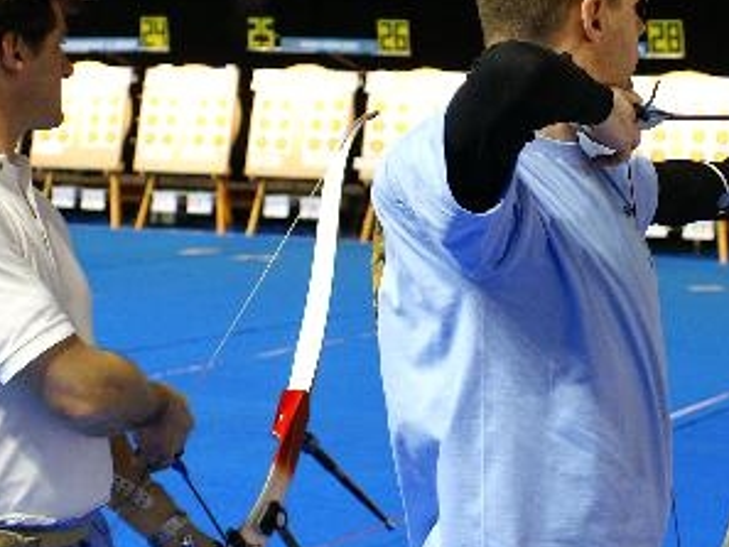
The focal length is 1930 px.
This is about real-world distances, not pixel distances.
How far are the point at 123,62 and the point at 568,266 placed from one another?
1278 centimetres

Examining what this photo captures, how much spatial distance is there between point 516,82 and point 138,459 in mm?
782

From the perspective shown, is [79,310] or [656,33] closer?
[79,310]

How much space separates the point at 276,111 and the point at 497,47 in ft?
38.3

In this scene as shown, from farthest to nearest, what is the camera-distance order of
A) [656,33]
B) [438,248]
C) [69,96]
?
1. [69,96]
2. [656,33]
3. [438,248]

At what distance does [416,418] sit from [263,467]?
349 centimetres

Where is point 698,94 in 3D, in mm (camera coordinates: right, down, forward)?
(2023, -1085, 11574)

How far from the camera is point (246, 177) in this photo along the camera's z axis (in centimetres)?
1359

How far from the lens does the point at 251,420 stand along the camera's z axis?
236 inches

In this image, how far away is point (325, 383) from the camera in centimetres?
673

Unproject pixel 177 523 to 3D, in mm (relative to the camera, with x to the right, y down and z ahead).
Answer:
(-205, 276, 2151)

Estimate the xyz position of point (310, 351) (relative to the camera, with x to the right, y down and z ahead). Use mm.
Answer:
(-68, 98, 2431)

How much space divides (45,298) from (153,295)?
7.44 m

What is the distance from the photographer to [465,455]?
5.83ft

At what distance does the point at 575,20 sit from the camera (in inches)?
70.0

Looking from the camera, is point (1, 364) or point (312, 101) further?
point (312, 101)

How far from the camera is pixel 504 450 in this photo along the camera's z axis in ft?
5.78

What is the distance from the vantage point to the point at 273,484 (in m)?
2.31

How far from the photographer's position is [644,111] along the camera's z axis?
1.83 metres

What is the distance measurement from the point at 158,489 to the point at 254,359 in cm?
511

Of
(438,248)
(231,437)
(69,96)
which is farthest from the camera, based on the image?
(69,96)

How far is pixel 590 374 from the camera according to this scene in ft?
5.76
